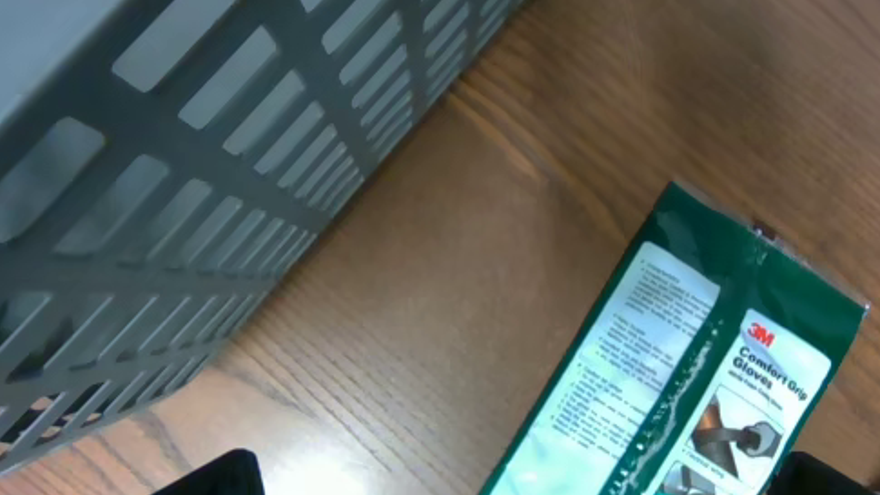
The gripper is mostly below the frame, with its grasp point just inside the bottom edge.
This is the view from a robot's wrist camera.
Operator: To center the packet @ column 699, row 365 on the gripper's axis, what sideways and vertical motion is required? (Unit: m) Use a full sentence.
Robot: To center the packet @ column 699, row 365 on the tool axis, the gripper moves 0.104 m right and 0.116 m down.
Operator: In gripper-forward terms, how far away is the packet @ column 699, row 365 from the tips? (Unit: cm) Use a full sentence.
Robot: The along-axis distance from the fingertips to the packet @ column 699, row 365 works out to 20.2 cm.
